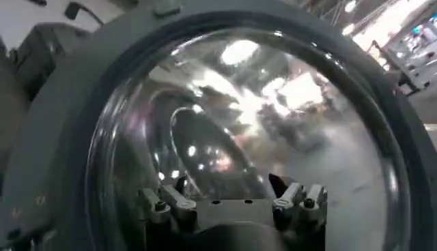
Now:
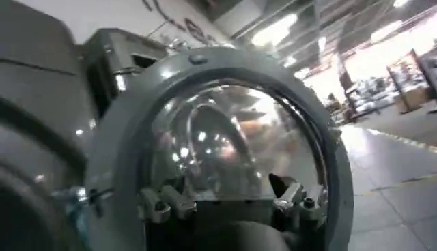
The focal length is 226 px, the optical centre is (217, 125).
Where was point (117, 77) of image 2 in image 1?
hidden
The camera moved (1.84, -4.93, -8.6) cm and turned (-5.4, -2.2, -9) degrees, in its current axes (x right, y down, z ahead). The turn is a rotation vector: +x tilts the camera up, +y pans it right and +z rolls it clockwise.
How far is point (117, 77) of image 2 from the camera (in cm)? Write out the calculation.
Match in image 1: hidden, so can't triangulate
Estimated depth ≈ 53.6 cm
